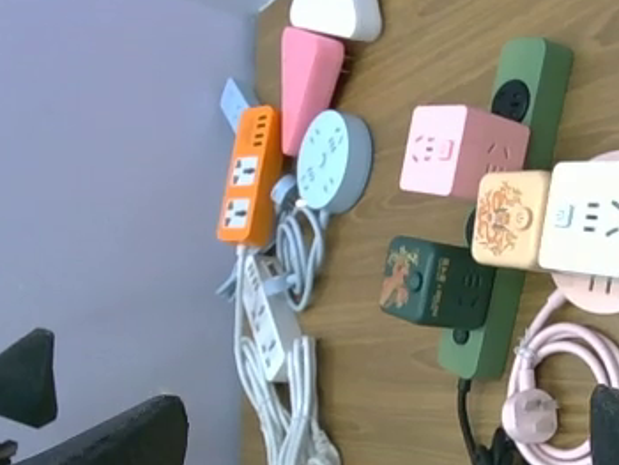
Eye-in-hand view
If the robot picked up the dark green plug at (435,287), it would carry it to the green socket strip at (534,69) by moving it to the right in the frame.
The sideways direction that takes the gripper toward the pink cube at (455,142) is right.
Sliding the green socket strip over to the pink cube at (455,142) would move it in the image in this vertical direction: down.
The way the green socket strip must go, vertically in the frame, to land at the dark green plug is down.
